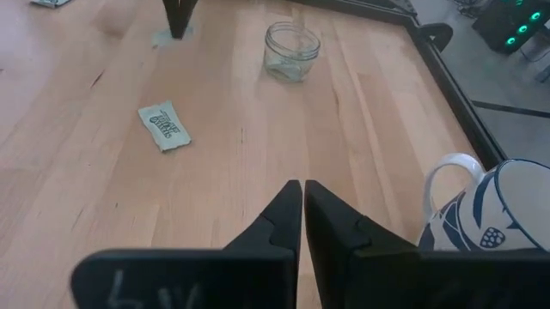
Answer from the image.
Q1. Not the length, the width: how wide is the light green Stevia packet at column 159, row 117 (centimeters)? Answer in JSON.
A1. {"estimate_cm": 3.1}

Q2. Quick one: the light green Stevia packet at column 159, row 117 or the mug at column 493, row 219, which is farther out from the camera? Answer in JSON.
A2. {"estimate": "light green Stevia packet"}

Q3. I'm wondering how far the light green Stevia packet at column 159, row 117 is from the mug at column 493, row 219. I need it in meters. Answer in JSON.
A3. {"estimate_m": 0.301}

